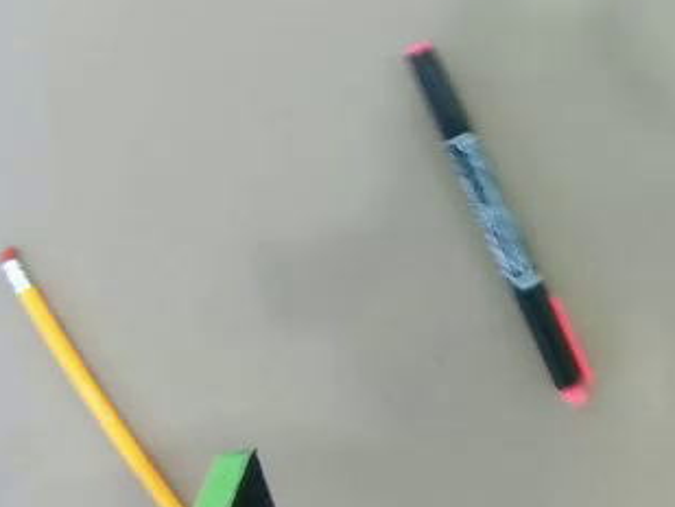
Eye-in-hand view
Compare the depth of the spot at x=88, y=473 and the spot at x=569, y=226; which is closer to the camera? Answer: The spot at x=569, y=226.
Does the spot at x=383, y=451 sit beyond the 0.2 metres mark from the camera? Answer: Yes.
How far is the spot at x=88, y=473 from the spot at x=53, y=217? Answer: About 0.110 metres.
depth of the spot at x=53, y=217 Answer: About 0.300 metres.
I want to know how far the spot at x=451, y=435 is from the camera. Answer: About 0.290 metres.
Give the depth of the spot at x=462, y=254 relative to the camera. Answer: About 0.275 metres.
